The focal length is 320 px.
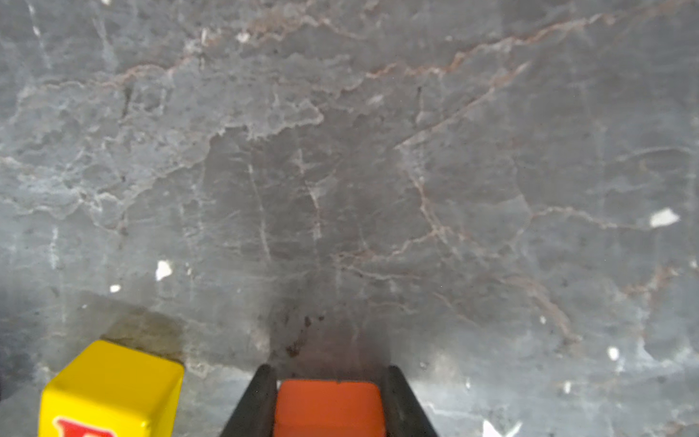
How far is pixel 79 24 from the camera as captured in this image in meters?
0.073

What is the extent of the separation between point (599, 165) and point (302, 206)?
77 millimetres

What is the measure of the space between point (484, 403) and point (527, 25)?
0.098 m

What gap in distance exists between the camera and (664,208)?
8.8 cm

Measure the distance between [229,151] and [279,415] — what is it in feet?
0.214

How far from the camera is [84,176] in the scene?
83mm

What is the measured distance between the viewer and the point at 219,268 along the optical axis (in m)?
0.091

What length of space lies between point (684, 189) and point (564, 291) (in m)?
0.037

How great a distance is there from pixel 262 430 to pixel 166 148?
2.70 inches

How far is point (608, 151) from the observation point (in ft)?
0.273

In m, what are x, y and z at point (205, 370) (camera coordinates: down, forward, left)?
(0.043, 0.100, 0.044)

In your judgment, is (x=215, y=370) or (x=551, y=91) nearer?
(x=551, y=91)

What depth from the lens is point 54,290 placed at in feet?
0.302

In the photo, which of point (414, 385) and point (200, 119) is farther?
point (414, 385)

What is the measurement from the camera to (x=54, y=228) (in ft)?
0.285

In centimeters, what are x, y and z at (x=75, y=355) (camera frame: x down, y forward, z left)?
(3.9, 9.8, 8.5)

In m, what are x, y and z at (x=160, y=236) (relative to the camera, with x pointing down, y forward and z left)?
(0.004, 0.088, 0.053)

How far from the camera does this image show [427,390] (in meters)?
0.102

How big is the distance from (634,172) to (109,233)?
0.460ft

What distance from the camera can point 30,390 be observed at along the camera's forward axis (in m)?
0.102
